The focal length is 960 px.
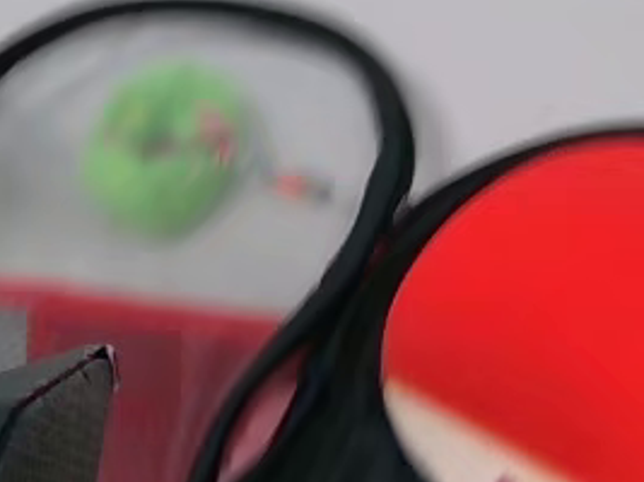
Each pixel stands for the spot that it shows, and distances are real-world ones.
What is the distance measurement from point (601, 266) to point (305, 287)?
9.5cm

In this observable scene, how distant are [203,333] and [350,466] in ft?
0.218

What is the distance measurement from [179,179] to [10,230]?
0.063 m

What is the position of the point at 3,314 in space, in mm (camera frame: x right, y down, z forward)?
(-102, 24, 306)

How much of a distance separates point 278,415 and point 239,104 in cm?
14.9

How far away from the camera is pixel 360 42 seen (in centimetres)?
39.2

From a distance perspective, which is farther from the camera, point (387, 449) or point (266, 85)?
point (266, 85)

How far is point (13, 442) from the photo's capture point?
75 millimetres

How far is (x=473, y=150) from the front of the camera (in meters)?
0.353

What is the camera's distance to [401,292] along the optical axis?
29.3 cm

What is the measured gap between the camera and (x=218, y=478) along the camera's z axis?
0.844ft

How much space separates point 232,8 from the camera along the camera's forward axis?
41.7 centimetres

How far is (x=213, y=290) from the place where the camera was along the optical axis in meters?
0.315

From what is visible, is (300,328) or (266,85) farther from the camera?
(266,85)

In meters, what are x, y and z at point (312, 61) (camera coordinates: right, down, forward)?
(-0.004, -0.073, 0.393)

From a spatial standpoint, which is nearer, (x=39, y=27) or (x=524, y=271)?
(x=524, y=271)

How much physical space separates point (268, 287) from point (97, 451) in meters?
0.217

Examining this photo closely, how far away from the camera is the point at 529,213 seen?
31.3cm

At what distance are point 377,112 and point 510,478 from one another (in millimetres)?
159

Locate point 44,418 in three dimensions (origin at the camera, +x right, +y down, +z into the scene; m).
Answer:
(-0.024, 0.016, 0.083)

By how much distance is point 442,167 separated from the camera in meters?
0.348
